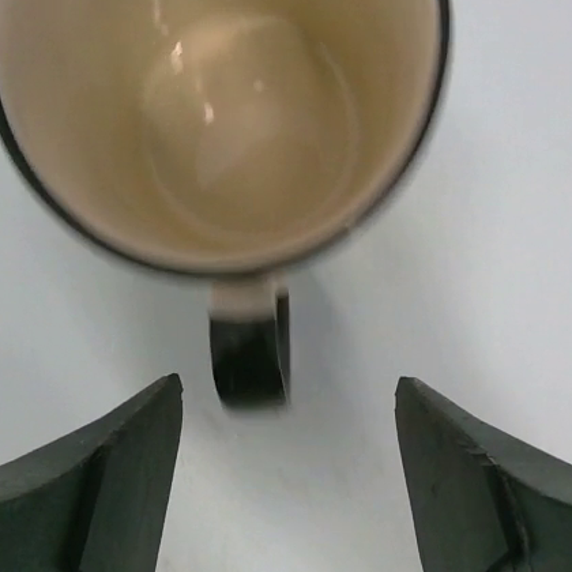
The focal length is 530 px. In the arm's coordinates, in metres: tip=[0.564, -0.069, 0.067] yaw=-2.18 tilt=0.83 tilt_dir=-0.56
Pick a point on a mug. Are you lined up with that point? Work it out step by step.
Mug: at (214, 138)
Spot straight below the gripper: (296, 368)
Gap right in the image ≈ -0.028 m
Gap up in the image ≈ 0.082 m
Image right, in the arm's axes = (cos(yaw), sin(yaw)) = (cos(-2.18), sin(-2.18)) = (-0.572, -0.820)
Image up, in the arm's axes = (-sin(yaw), cos(yaw)) = (0.820, -0.572)
Move = gap right × image right + gap up × image up = -0.028 × (-0.572, -0.820) + 0.082 × (0.820, -0.572) = (0.083, -0.024) m
Goal = tip + move = (0.564, -0.069) + (0.083, -0.024) = (0.647, -0.093) m
Distance to move = √(0.083² + (-0.024)²) = 0.086 m
Lined up (within 0.02 m)? 0.086 ≥ 0.02, so no
